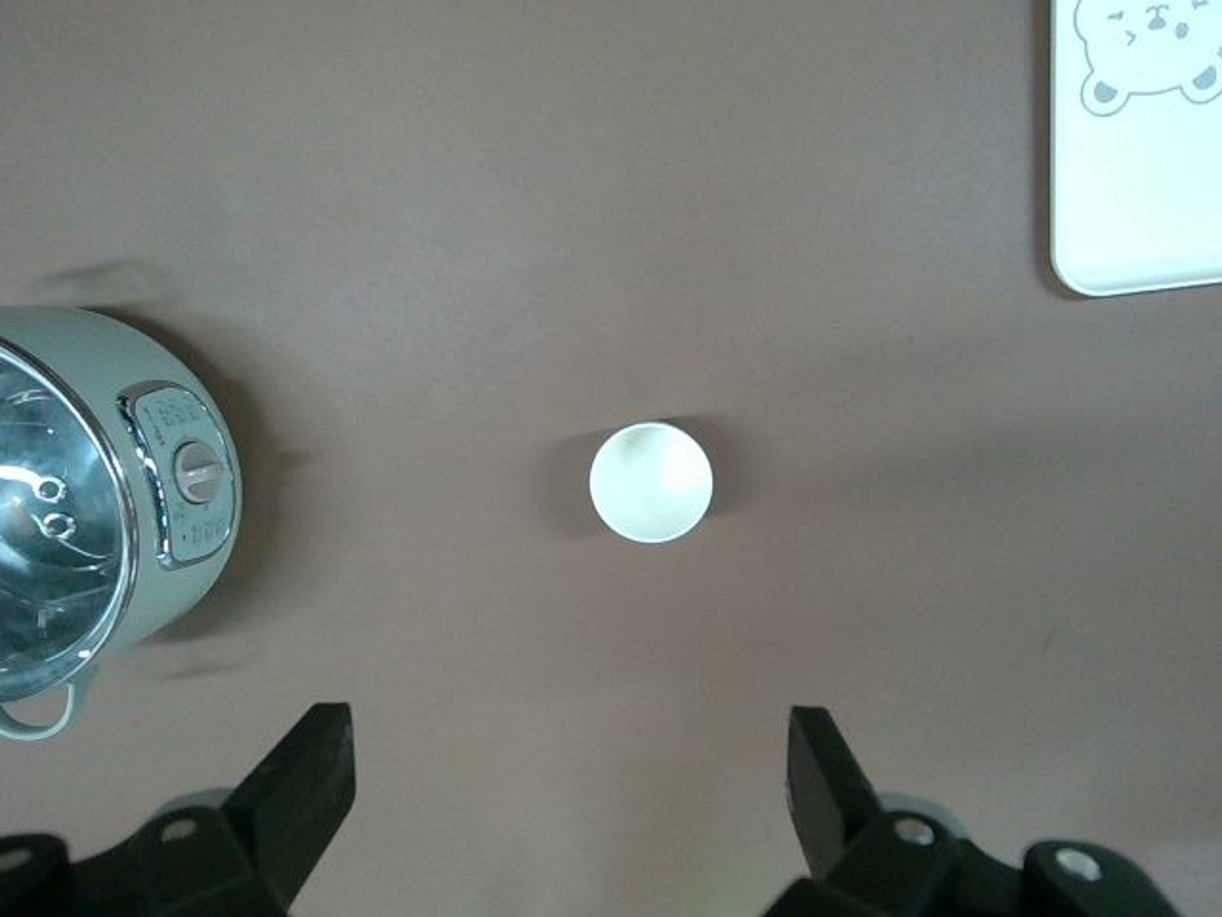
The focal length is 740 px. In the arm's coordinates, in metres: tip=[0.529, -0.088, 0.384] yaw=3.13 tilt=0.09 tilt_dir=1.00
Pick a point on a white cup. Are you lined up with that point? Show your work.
White cup: at (652, 472)
Spot straight below the gripper: (625, 479)
Error right in the picture ~ 0.018 m
Error up in the picture ~ 0.002 m
Picture right, in the arm's axes = (cos(yaw), sin(yaw)) = (cos(3.13), sin(3.13)) = (-1.000, 0.012)
Picture up, in the arm's axes = (-sin(yaw), cos(yaw)) = (-0.012, -1.000)
Move = error right * picture right + error up * picture up = 0.018 * (-1.000, 0.012) + 0.002 * (-0.012, -1.000) = (-0.018, -0.002) m
New position = tip + move = (0.529, -0.088) + (-0.018, -0.002) = (0.511, -0.090) m
Length of the move = sqrt((-0.018)**2 + (-0.002)**2) = 0.018 m
Lined up (within 0.02 m)? 0.018 < 0.02, so yes
